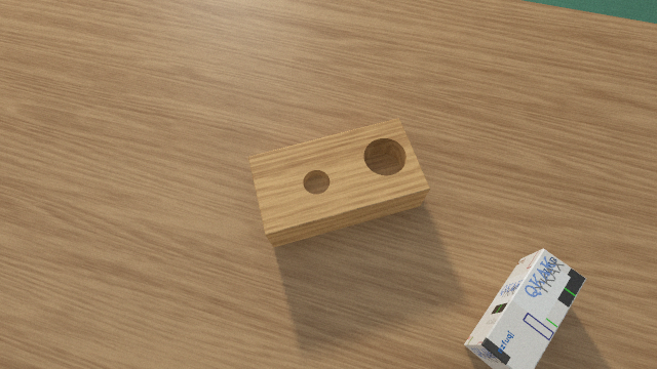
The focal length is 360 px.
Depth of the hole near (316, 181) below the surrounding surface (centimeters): 1
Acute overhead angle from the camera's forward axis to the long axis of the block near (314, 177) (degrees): 77
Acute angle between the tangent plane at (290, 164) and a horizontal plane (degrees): 0
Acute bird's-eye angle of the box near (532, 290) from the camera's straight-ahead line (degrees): 44
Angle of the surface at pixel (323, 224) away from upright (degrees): 0
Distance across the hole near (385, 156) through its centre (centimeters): 3
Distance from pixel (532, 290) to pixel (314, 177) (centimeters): 15
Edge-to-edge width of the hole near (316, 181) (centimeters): 2
